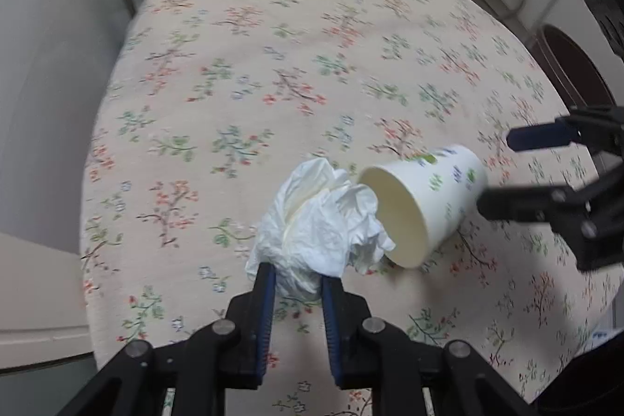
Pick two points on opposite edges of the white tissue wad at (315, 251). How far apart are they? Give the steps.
True size: about 5.5 cm
Opposite edges: (289, 295), (357, 185)
Apparent size = sqrt((357 - 289)^2 + (295 - 185)^2) = 129 px
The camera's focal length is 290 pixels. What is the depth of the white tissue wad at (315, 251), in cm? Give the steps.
Depth = focal length * true size / apparent size = 290 * 5.5 / 129 = 12.4 cm
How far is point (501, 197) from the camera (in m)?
0.117
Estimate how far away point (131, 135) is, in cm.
22.7
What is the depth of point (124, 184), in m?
0.213
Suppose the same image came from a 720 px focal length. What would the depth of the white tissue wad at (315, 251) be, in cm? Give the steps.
Depth = focal length * true size / apparent size = 720 * 5.5 / 129 = 30.7 cm
